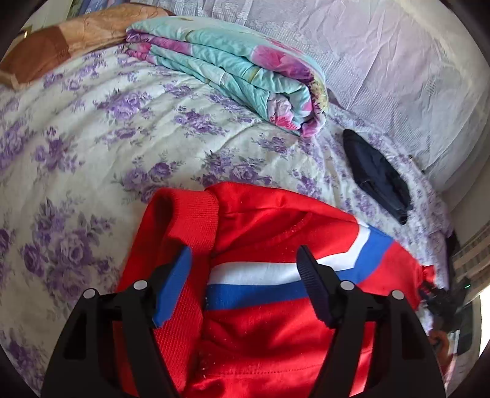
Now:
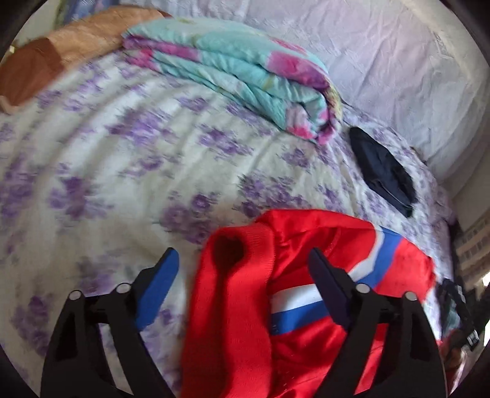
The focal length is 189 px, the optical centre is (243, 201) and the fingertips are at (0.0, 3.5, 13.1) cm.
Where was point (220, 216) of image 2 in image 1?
[177, 183]
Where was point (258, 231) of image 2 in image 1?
[199, 197]
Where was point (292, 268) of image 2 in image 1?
[241, 244]
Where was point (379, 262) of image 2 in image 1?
[362, 259]
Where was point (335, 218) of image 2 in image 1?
[306, 202]
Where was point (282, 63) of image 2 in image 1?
[267, 56]
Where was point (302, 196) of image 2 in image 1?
[272, 177]
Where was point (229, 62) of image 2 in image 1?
[217, 55]
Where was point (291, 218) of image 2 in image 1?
[247, 192]
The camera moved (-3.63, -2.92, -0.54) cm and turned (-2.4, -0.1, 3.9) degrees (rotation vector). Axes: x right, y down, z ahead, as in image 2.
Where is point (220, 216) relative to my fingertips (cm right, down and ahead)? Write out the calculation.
Match in image 1: (177, 183)
Lens distortion: too large to triangulate
Depth: about 15.2 cm
Right of the camera = (x - centre x) * depth / focal length = (220 - 243) * 15.2 / 189 = -1.8 cm
Down from the camera = (y - centre y) * depth / focal length = (216 - 201) * 15.2 / 189 = 1.2 cm
Offset = (right, down, depth) - fingertips = (-1.8, 1.2, 15.2) - (0.0, 3.5, 13.1) = (-1.8, -2.3, 2.1) cm
Would closing now pinch that exact spot? no
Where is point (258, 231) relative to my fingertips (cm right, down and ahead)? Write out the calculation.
Match in image 1: (199, 197)
Lens distortion: small
Corrected for the turn = (199, 197) rotated by (2.4, 0.1, -3.9) degrees = (199, 192)
Parallax in x = 199 - 258 = -59 px
Pixels from centre = 199 - 243 = -44 px
Depth = (focal length * move right - pixels from centre * move ahead) / parallax = (189 * (-3.63) - (-44) * (-0.54)) / (-59) = (-686.07 - 23.76) / (-59) = -709.83 / (-59) = 12.0 cm
Right of the camera = (x - centre x) * depth / focal length = (258 - 243) * 12.0 / 189 = 1.0 cm
Down from the camera = (y - centre y) * depth / focal length = (231 - 201) * 12.0 / 189 = 1.9 cm
Offset = (right, down, depth) - fingertips = (1.0, 1.9, 12.0) - (0.0, 3.5, 13.1) = (1.0, -1.6, -1.1) cm
Would closing now pinch that exact spot? maybe
